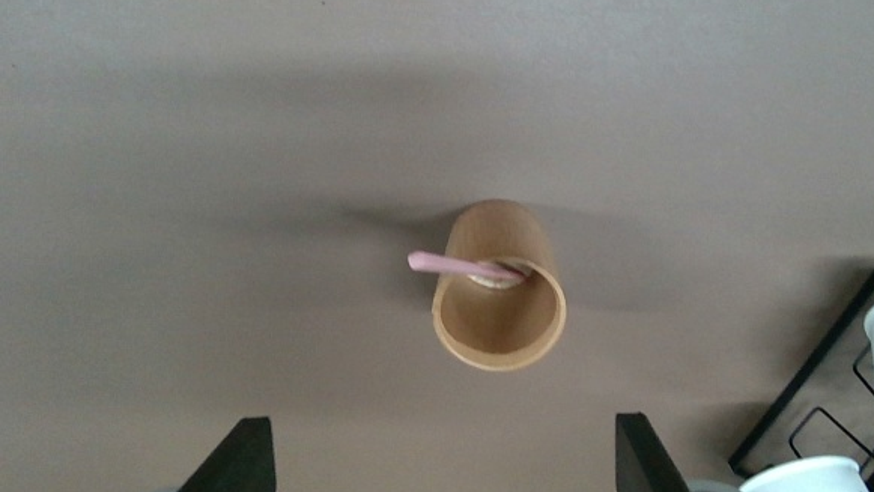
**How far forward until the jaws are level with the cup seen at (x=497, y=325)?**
0.248m

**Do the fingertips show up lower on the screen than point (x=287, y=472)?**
no

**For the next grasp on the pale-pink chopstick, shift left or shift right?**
left

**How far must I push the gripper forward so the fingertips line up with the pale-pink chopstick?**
0.130m

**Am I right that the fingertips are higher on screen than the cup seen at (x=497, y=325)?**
no

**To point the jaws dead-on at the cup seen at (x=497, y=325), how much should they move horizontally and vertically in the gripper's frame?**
right 0.022m, down 0.051m

